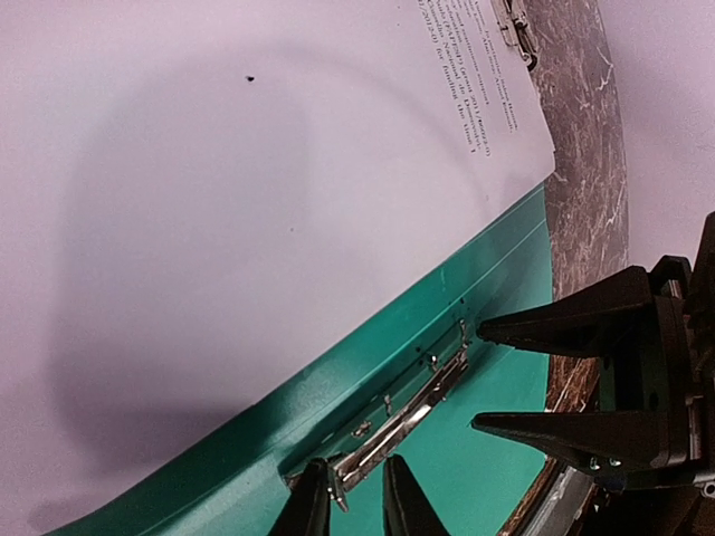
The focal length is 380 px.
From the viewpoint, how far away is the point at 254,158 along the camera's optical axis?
87 millimetres

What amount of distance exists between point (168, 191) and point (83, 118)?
0.96 inches

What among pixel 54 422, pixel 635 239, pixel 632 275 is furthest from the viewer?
pixel 635 239

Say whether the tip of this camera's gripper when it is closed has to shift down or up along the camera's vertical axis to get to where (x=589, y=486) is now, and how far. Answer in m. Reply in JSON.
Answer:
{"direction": "down", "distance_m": 0.454}

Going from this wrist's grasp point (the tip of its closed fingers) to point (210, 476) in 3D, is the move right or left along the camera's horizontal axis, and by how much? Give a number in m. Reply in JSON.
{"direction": "left", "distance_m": 0.038}

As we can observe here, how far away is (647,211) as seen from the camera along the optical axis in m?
0.51

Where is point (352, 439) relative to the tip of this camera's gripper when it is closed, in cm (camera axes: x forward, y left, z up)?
(2.4, 0.1, -0.1)

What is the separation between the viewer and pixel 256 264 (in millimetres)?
91

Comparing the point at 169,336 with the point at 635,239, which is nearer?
the point at 169,336

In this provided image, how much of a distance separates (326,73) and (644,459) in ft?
0.54

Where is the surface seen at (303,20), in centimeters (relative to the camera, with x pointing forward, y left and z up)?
(9.1, 1.2, 6.9)

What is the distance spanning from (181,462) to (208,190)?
0.217 ft

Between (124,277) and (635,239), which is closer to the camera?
(124,277)

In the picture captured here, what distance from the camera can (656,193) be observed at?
0.48m

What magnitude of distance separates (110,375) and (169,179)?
4.4cm

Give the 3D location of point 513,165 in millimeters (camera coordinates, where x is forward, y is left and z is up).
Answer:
(172, -81, 51)

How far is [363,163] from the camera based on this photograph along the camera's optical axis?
0.363ft

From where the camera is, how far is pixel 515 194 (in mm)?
174

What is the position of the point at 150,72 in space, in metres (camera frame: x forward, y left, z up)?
(0.067, 0.042, 0.042)

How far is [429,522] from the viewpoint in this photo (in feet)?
0.20

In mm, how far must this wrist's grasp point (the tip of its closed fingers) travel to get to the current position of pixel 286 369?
34

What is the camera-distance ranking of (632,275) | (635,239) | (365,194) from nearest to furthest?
(365,194), (632,275), (635,239)

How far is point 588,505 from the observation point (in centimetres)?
72.9

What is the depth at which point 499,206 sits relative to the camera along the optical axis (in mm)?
165

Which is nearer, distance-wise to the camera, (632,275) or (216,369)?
(216,369)

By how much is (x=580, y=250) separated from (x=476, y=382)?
0.20m

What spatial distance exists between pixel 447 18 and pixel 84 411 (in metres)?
0.18
